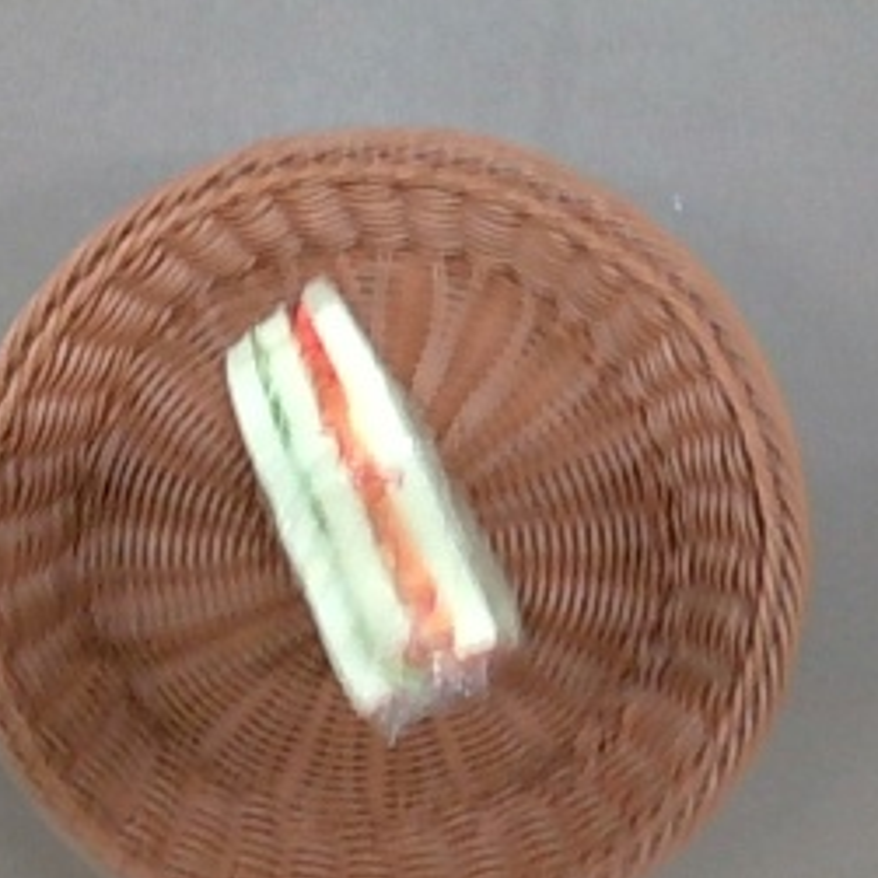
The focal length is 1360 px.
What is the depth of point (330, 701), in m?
0.519
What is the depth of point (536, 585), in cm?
50.2
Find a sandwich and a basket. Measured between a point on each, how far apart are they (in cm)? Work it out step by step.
Sandwich: at (369, 508), depth ≈ 41.4 cm
Basket: at (124, 634), depth ≈ 51.7 cm
Offset across the image ≈ 9.9 cm
Depth offset = 51.7 - 41.4 = 10.3 cm
Total distance = sqrt(offset across the image^2 + depth offset^2) = sqrt(9.9^2 + 10.3^2) = 14.3 cm
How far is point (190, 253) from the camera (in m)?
0.458
